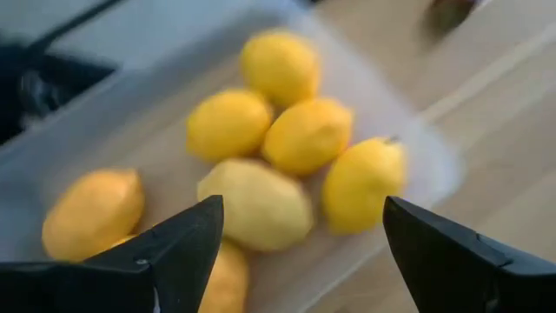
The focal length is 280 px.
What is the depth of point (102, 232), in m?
0.183
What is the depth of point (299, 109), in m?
0.192
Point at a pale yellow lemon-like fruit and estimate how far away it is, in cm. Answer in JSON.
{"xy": [309, 131], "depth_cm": 18.4}
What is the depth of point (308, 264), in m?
0.210
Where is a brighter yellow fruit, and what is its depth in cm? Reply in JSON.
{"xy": [228, 122], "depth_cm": 19.6}
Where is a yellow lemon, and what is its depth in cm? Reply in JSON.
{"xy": [224, 296], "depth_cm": 16.8}
